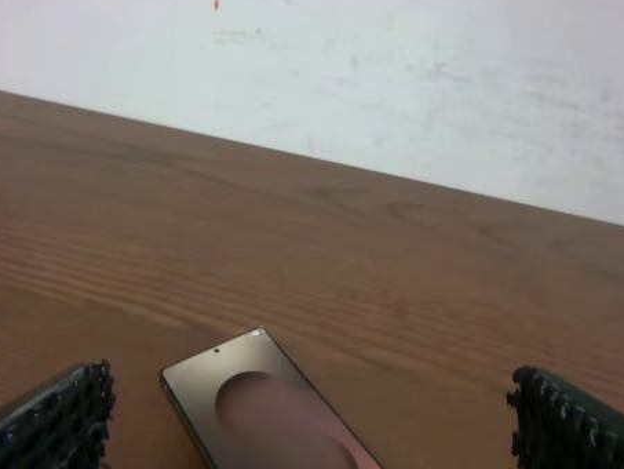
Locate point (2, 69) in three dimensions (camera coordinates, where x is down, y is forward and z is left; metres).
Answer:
(-0.222, 0.609, 0.418)

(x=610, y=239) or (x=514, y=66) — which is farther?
(x=610, y=239)

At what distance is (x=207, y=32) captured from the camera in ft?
1.81

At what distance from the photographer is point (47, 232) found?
1.267ft

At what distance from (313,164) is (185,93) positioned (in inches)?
7.63

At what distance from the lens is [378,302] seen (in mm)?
383

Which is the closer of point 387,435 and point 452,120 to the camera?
point 387,435

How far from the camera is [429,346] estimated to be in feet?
1.14

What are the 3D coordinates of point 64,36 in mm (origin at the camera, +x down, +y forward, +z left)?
(-254, 576, 317)

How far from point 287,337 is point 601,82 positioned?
496 millimetres

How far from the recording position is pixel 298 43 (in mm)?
547

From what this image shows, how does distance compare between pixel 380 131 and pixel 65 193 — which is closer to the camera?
pixel 65 193

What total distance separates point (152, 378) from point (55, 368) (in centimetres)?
5.8

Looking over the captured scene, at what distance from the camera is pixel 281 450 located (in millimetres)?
250

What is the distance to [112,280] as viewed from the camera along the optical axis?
351mm

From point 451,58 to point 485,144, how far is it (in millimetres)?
122

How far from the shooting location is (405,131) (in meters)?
0.59

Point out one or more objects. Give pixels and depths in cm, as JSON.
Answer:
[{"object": "phone", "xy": [273, 426], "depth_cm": 26.0}, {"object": "white wall", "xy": [431, 79], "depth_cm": 54.9}]
